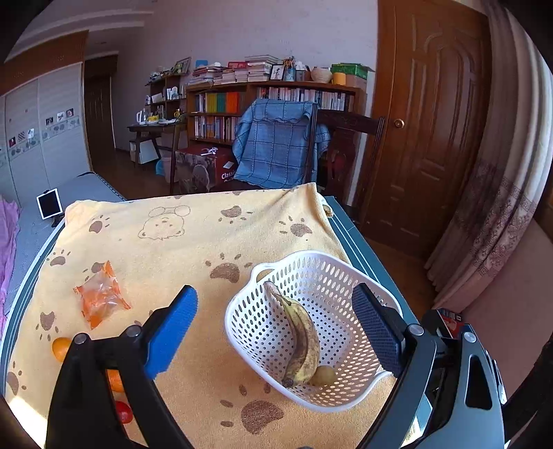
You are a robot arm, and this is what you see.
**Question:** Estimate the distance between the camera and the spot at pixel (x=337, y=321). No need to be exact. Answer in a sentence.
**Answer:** Seen from the camera, the spot at pixel (x=337, y=321) lies at a depth of 0.3 m.

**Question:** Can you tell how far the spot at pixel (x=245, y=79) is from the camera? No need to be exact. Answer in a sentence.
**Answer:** The spot at pixel (x=245, y=79) has a depth from the camera of 1.3 m.

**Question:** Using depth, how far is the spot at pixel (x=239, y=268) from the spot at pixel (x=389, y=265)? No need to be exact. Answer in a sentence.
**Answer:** The direct distance between the spot at pixel (x=239, y=268) and the spot at pixel (x=389, y=265) works out to 1.4 m.

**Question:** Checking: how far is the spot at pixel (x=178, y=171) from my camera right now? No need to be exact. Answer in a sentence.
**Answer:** From the lens, the spot at pixel (x=178, y=171) is about 1.7 m away.

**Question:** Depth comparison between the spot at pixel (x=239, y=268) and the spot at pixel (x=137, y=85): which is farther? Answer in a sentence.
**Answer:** Of the spot at pixel (x=239, y=268) and the spot at pixel (x=137, y=85), the one with the larger depth is the spot at pixel (x=137, y=85).

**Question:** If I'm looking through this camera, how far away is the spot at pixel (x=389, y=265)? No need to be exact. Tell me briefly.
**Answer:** The depth of the spot at pixel (x=389, y=265) is 1.4 m.

